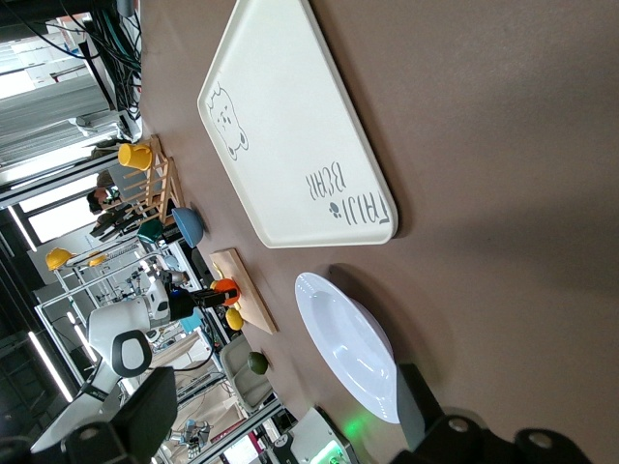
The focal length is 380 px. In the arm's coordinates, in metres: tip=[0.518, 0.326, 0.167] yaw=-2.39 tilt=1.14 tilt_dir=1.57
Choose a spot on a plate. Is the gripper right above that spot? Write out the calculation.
Plate: pixel (353, 353)
Where the gripper would land: (517, 214)
Gap right in the picture: about -0.095 m
Gap up in the picture: about -0.349 m
Picture right, in the arm's axes = (cos(yaw), sin(yaw)) = (cos(-2.39), sin(-2.39)) = (-0.731, -0.683)
Picture up, in the arm's axes = (-sin(yaw), cos(yaw)) = (0.683, -0.731)
Move = gap right * picture right + gap up * picture up = -0.095 * (-0.731, -0.683) + (-0.349) * (0.683, -0.731) = (-0.169, 0.320) m
New position = tip + move = (0.518, 0.326) + (-0.169, 0.320) = (0.349, 0.646) m
Distance to move = sqrt((-0.169)^2 + 0.320^2) = 0.362 m
Lined up (within 0.02 m)? 0.362 >= 0.02, so no
